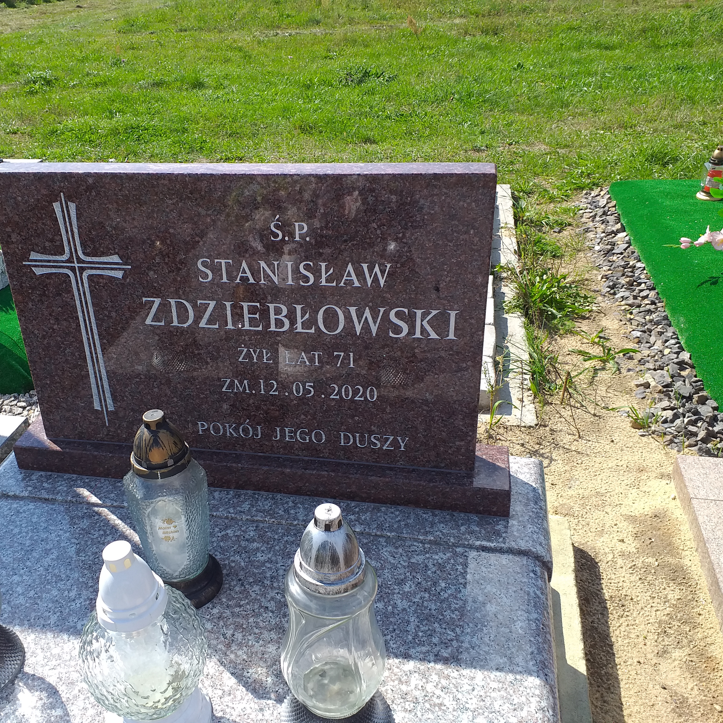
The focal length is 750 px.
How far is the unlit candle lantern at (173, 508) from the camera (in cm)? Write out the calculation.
Edge pixels: (148, 410), (194, 607)
Actual size ≈ 31.7 cm
Size in the image = √((194 − 148)² + (607 − 410)²) = 202 px
Depth = focal length × actual size / size in the image = 750 × 31.7 / 202 = 117.7 cm
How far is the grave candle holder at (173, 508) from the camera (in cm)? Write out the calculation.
Edge pixels: (157, 409), (196, 608)
Actual size ≈ 31.8 cm
Size in the image = √((196 − 157)² + (608 − 409)²) = 203 px
Depth = focal length × actual size / size in the image = 750 × 31.8 / 203 = 117.5 cm
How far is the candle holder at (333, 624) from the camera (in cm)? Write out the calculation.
Edge pixels: (331, 503), (331, 718)
Actual size ≈ 26.7 cm
Size in the image = 718 − 503 = 215 px
Depth = focal length × actual size / size in the image = 750 × 26.7 / 215 = 93.1 cm
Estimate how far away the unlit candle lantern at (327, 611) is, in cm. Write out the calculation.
Edge pixels: (334, 504), (333, 718)
Actual size ≈ 26.6 cm
Size in the image = √((334 − 333)² + (718 − 504)²) = 214 px
Depth = focal length × actual size / size in the image = 750 × 26.6 / 214 = 93.2 cm
